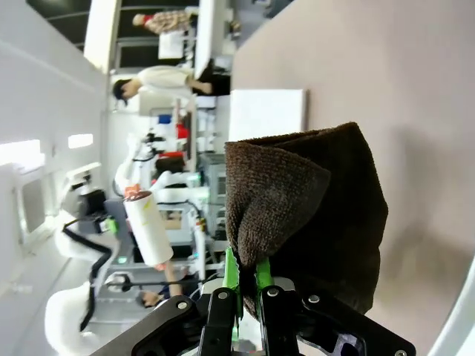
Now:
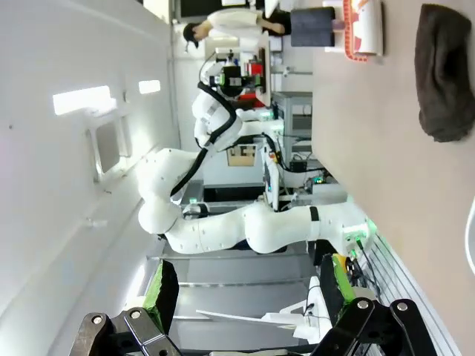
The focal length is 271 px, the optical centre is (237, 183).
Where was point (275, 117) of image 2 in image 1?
[201, 183]
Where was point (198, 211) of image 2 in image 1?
[122, 281]
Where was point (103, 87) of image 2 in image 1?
[33, 141]
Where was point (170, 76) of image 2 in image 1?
[103, 129]
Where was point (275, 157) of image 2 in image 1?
[201, 225]
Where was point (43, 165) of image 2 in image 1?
out of view
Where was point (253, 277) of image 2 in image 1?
hidden
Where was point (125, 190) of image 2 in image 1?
[50, 252]
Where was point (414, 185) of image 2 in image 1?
hidden
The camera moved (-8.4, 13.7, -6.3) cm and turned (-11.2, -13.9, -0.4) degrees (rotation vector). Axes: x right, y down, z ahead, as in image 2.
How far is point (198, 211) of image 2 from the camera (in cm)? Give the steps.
Same point in image 1: (122, 281)
Lens distortion: too large to triangulate
Depth by eye ~ 243.2 cm
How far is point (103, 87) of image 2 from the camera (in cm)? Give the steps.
Same point in image 1: (33, 141)
Lens distortion: too large to triangulate
Depth by eye ~ 267.4 cm
